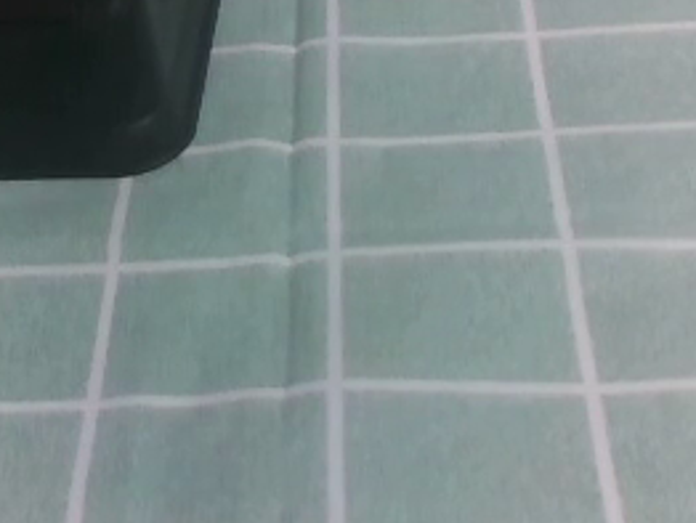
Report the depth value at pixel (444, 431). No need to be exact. 12 inches
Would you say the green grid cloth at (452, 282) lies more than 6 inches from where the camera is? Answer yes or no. yes
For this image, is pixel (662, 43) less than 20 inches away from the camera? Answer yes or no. yes
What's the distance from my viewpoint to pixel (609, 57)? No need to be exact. 15 inches
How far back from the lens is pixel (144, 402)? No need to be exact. 12 inches
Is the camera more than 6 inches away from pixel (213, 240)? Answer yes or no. yes
